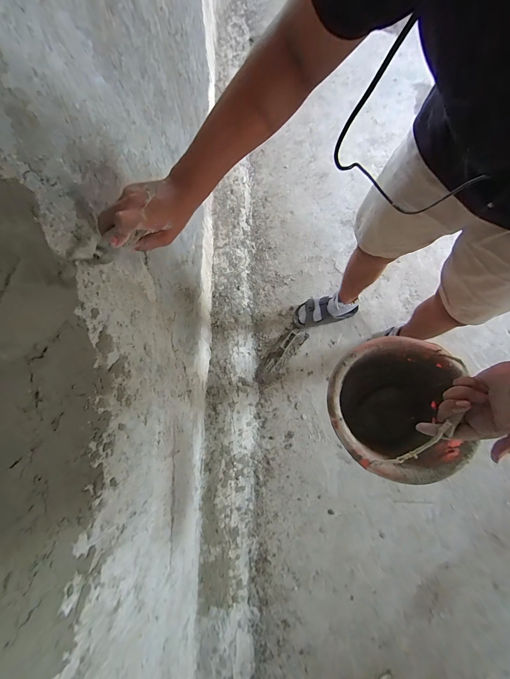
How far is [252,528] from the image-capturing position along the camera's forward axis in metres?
1.049

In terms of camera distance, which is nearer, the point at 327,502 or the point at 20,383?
the point at 20,383

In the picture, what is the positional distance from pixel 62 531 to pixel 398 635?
114.0 cm

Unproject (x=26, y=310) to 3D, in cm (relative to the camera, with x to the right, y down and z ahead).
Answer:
(-24.9, -3.2, 30.8)

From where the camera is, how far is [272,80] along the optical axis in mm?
367

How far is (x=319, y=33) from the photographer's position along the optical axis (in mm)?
334

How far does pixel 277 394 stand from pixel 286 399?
43mm

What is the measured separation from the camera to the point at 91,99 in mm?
430

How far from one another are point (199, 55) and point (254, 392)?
1412 millimetres

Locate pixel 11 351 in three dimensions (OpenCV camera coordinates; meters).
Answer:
(-0.251, 0.012, 0.291)

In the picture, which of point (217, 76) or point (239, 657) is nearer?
point (239, 657)

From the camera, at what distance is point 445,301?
2.362 ft

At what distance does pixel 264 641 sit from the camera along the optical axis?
3.106ft

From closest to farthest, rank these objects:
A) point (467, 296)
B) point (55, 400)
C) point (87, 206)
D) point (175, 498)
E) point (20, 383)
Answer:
1. point (20, 383)
2. point (55, 400)
3. point (87, 206)
4. point (467, 296)
5. point (175, 498)

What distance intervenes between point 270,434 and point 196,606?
0.584 meters

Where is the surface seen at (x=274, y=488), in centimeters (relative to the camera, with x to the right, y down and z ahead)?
(7.4, 57.4, 108.5)

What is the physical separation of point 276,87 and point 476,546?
1.415 metres

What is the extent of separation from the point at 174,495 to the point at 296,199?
1.330 metres

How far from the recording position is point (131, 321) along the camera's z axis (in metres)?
0.552

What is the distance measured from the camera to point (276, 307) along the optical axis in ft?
4.172

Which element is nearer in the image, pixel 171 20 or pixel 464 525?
pixel 171 20

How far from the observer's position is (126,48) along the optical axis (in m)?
0.533

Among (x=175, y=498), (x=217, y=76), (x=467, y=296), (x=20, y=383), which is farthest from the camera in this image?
(x=217, y=76)
